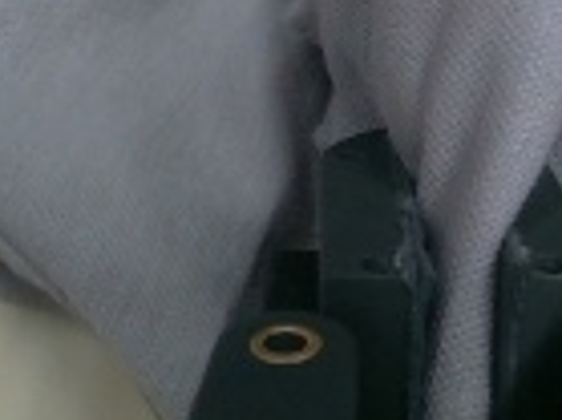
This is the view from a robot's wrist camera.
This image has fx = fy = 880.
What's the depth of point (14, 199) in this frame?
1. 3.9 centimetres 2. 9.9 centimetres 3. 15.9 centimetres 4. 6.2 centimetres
2
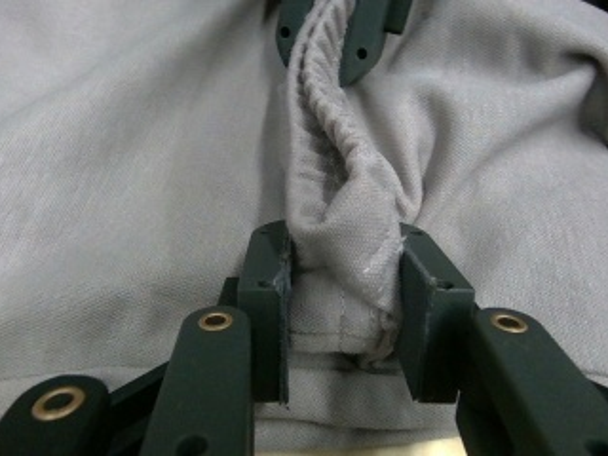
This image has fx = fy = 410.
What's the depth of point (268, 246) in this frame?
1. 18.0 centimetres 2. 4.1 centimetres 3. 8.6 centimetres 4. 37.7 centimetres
3
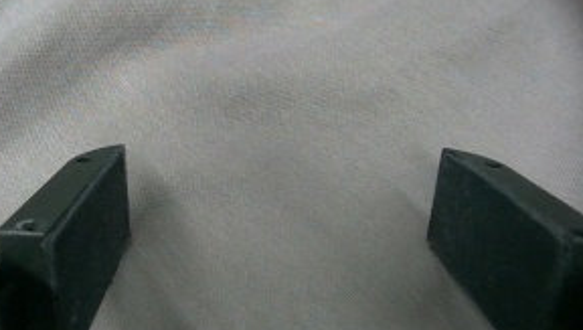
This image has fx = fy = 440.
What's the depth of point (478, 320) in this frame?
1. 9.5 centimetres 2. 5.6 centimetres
1
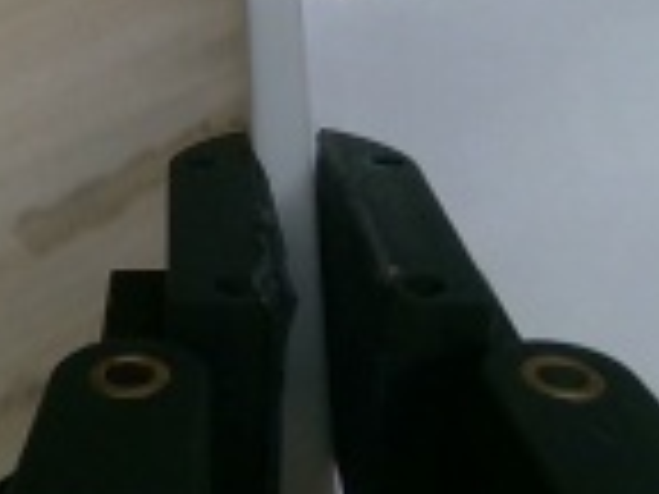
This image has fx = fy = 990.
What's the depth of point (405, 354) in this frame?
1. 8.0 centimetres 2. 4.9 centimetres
1
